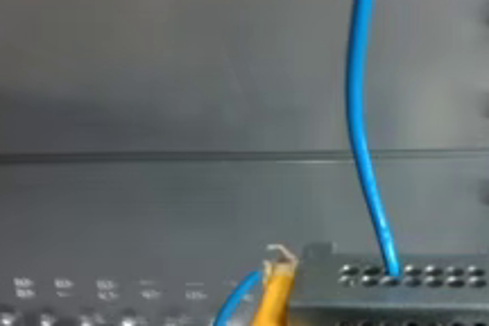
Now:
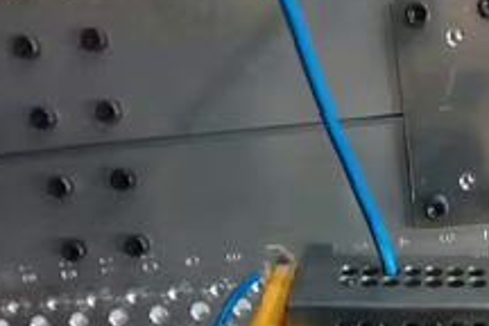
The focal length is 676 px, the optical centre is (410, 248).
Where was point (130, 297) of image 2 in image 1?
out of view
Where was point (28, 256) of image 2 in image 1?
hidden
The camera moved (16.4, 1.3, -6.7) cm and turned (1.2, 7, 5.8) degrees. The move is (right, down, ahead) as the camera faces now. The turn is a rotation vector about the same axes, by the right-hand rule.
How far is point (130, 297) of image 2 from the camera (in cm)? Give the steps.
Match in image 1: out of view, so can't triangulate
Depth: about 32.6 cm
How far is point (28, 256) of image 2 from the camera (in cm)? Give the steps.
Match in image 1: hidden, so can't triangulate
Depth: about 32.3 cm
